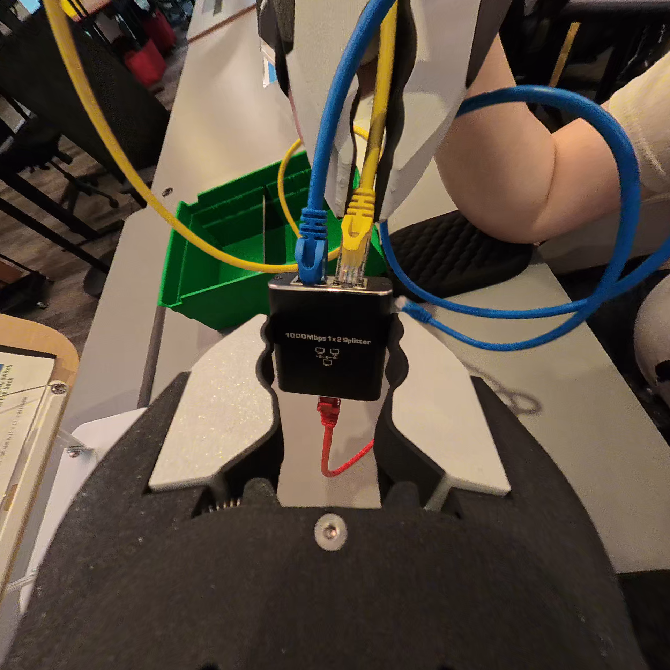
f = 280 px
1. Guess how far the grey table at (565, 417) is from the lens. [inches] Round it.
11
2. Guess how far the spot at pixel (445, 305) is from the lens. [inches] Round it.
8
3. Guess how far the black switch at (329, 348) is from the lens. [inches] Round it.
5
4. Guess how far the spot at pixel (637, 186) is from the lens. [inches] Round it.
5
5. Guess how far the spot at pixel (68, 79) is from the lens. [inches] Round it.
38
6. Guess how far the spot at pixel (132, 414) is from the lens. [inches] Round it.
17
